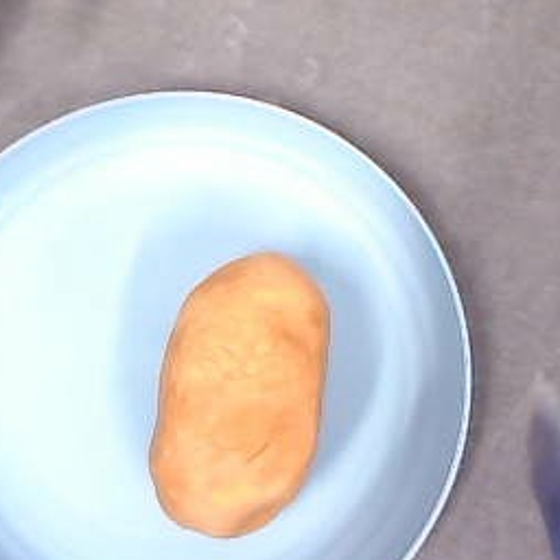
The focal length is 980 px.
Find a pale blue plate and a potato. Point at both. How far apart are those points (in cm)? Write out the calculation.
Pale blue plate: at (49, 283), depth ≈ 36.6 cm
Potato: at (248, 348), depth ≈ 29.9 cm
Gap in the image plane ≈ 7.2 cm
Depth gap = 36.6 - 29.9 = 6.7 cm
Total distance = √(gap in the image plane² + depth gap²) = √(7.2² + 6.7²) = 9.8 cm
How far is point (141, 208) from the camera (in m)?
0.373
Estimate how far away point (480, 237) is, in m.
0.365
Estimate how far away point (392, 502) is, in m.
0.329
